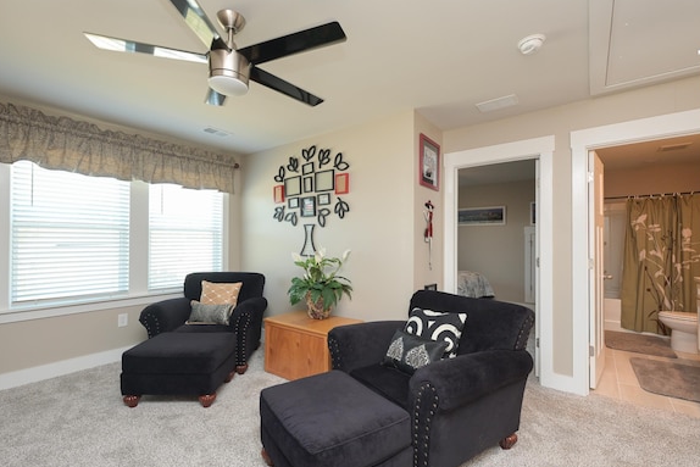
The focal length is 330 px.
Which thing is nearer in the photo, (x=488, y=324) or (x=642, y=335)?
(x=488, y=324)

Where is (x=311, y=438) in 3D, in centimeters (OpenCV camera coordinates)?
(-16, 84, 134)

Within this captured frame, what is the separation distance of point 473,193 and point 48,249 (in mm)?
6201

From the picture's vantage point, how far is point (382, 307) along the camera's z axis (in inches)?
118

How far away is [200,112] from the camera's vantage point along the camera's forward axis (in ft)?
9.78

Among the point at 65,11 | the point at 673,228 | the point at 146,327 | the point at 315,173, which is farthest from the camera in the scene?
the point at 673,228

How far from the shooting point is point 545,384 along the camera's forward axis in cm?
280

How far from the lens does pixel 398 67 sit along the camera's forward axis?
222cm

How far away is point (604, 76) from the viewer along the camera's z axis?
7.59 ft

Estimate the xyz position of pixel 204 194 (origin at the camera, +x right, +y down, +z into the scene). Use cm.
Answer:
(-182, -48, 407)

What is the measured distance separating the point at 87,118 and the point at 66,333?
201 centimetres

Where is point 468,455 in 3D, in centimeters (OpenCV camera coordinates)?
(60, 112, 167)

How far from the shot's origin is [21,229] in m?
2.74

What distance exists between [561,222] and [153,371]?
3369 millimetres

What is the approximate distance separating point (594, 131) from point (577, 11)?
1270 mm

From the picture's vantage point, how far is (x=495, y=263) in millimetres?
6065

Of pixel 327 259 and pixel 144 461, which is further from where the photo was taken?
pixel 327 259

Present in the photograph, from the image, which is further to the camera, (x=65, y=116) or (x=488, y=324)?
(x=65, y=116)

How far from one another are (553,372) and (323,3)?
3.14 metres

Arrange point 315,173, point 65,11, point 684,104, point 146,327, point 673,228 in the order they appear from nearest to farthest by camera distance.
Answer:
point 65,11 < point 684,104 < point 146,327 < point 315,173 < point 673,228

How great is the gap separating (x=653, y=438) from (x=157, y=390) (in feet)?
10.7

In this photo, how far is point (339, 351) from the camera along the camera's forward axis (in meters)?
2.12

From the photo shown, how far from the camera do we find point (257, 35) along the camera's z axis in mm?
1897
